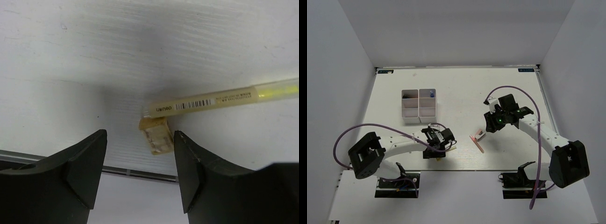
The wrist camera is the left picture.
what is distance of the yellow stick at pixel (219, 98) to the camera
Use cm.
About 13.1 cm.
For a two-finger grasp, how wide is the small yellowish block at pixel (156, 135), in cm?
About 2.1 cm.
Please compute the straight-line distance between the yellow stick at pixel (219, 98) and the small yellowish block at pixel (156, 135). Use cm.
About 5.5 cm.
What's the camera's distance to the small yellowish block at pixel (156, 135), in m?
About 0.147 m.
